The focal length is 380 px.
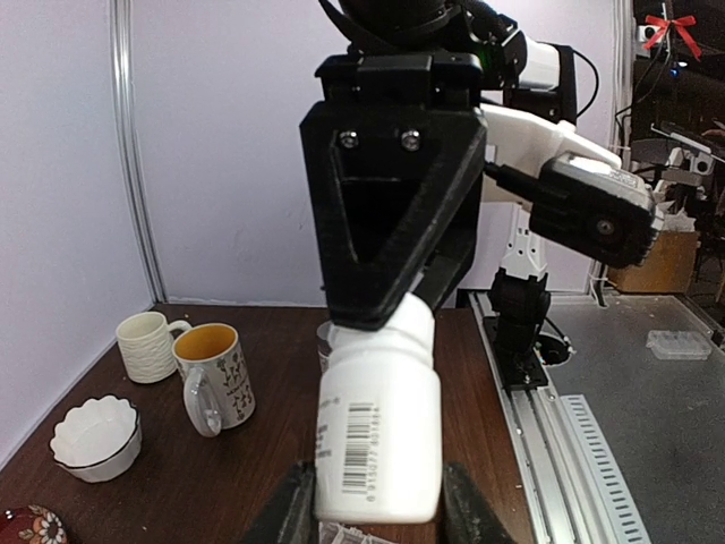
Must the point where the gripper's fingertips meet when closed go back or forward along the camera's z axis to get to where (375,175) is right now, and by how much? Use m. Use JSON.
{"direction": "forward", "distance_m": 0.039}

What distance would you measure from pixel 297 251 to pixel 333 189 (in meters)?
0.686

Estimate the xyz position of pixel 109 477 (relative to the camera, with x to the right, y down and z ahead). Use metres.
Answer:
(-0.326, 0.239, 0.352)

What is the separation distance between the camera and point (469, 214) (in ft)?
0.504

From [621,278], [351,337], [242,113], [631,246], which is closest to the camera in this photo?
[351,337]

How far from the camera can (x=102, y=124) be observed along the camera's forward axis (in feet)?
2.006

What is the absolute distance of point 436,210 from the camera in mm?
108

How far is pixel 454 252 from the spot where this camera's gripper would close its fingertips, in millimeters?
95

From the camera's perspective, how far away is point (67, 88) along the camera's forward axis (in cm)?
49.3

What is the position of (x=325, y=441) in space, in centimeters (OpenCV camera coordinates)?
(-1.1, 3.6, 8.2)

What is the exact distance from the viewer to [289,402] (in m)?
0.512

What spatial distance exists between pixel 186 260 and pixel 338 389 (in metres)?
0.848

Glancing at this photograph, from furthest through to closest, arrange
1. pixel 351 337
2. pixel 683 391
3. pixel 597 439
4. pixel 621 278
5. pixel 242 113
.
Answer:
1. pixel 621 278
2. pixel 242 113
3. pixel 683 391
4. pixel 597 439
5. pixel 351 337

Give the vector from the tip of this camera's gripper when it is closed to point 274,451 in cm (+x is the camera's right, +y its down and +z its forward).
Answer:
(-12.2, 15.3, 33.7)

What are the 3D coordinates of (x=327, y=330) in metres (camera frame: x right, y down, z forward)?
(-0.057, 0.059, 0.480)

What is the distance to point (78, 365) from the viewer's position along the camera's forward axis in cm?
56.1

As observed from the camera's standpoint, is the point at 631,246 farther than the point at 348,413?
Yes

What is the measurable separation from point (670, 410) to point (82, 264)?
103.7 centimetres

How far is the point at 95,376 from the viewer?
21.31 inches

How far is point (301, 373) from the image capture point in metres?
0.572

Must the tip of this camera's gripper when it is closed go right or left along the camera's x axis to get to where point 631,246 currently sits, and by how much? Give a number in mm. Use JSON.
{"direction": "right", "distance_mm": 102}

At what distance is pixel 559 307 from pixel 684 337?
0.905ft

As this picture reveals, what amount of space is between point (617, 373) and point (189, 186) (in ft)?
2.937

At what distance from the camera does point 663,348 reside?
542 millimetres

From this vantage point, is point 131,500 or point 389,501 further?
point 131,500

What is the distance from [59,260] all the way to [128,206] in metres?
0.243

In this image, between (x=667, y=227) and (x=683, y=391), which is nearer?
(x=683, y=391)
